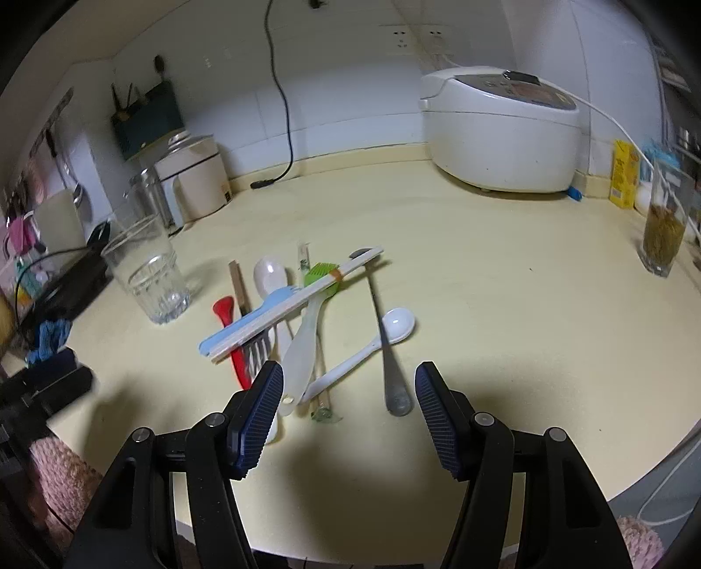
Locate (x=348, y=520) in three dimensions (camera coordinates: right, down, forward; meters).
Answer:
(0.001, 0.107, 0.098)

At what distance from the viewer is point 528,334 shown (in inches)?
6.29

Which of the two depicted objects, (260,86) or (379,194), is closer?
(379,194)

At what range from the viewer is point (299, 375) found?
6.31 inches

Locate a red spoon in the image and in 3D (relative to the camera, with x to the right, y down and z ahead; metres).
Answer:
(224, 309), at (-0.122, 0.011, 0.252)

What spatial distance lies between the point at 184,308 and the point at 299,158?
51.0cm

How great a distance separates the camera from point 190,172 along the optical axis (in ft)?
1.575

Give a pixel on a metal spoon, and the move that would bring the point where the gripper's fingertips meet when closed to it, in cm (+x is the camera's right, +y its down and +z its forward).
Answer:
[386, 333], offset (2.5, -1.3, 5.0)

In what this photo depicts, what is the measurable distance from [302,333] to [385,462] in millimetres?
105

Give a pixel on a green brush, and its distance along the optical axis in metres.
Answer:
(322, 274), 0.246 metres

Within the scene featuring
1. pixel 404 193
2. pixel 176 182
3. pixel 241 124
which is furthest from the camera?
pixel 241 124

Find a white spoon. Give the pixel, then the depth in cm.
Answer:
[364,350], 17.3 cm

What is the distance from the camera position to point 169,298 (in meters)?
0.251

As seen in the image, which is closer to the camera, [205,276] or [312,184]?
[205,276]

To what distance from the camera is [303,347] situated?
17.9 centimetres

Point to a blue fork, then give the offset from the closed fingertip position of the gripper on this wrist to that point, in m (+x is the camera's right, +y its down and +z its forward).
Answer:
(246, 320), offset (-0.085, -0.018, 0.086)

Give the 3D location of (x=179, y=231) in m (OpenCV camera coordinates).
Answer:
(-0.395, -0.159, 0.537)

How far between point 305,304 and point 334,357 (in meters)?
0.061

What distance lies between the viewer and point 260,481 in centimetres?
12.0

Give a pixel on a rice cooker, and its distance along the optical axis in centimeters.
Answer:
[500, 131], 25.5 centimeters

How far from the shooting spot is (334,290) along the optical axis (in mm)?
234

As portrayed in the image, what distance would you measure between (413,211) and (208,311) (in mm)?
286

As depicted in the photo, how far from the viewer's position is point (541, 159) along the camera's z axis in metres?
0.259
